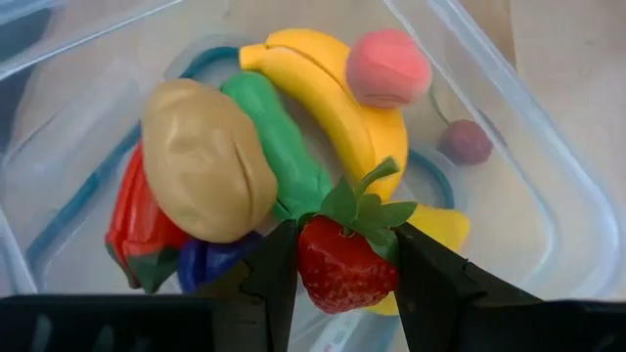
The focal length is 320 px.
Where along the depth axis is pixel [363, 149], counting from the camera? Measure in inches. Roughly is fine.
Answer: Approx. 5 inches
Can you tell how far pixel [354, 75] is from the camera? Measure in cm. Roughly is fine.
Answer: Approx. 12 centimeters
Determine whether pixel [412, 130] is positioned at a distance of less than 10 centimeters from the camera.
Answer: No
